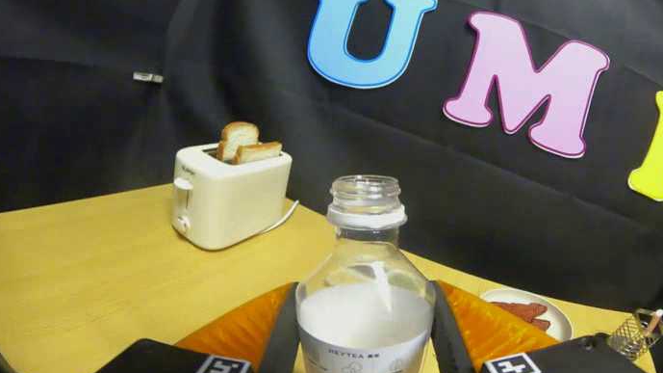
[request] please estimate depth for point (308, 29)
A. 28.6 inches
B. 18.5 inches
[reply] A
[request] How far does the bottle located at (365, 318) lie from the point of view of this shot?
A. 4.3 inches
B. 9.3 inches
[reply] A
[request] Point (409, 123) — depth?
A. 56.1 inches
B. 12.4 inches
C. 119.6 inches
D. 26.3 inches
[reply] D
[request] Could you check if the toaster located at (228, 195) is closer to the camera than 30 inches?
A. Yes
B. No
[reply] A
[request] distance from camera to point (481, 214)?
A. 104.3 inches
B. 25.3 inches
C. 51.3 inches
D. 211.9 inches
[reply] B
